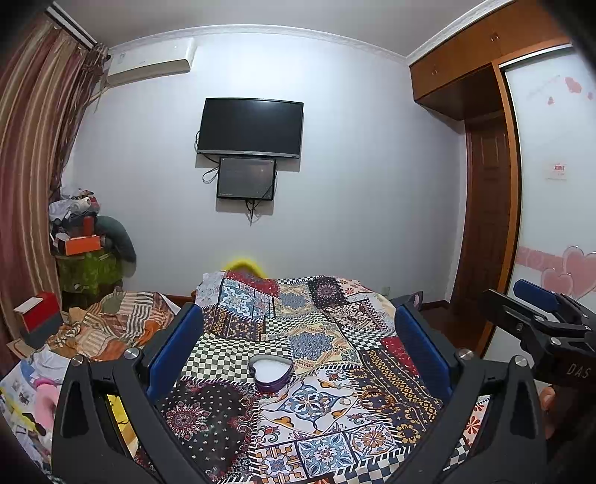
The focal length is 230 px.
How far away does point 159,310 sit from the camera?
3.118ft

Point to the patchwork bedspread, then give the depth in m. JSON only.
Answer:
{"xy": [328, 335], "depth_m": 0.603}

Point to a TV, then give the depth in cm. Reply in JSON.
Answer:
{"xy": [250, 126], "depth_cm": 144.3}

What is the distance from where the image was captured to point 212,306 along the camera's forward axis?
732 millimetres

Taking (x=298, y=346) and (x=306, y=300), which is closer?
(x=298, y=346)

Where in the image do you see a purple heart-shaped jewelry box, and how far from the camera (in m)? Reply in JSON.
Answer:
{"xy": [270, 373], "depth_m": 0.435}

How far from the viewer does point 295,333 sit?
64.2 cm

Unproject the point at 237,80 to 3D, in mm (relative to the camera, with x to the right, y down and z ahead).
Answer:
(-475, -1246, 1420)

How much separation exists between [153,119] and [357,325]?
6.357 feet

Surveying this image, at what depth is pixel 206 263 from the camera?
1.61m

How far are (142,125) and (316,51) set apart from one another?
157.0 centimetres

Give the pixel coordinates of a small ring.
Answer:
[345, 401]

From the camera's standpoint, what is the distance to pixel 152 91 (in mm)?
1299

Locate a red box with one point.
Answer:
(38, 319)

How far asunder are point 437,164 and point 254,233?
180.0 centimetres

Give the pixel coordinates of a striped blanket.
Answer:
(108,328)

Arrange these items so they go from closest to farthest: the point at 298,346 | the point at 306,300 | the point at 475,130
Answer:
the point at 298,346, the point at 306,300, the point at 475,130

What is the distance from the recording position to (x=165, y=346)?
74mm

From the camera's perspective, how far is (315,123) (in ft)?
5.20

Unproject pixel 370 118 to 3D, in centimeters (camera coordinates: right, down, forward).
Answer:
(59.5, -101.1, 164.7)

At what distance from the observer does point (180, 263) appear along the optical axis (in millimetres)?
1573

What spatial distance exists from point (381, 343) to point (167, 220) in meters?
1.59

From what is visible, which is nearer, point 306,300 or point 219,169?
point 306,300
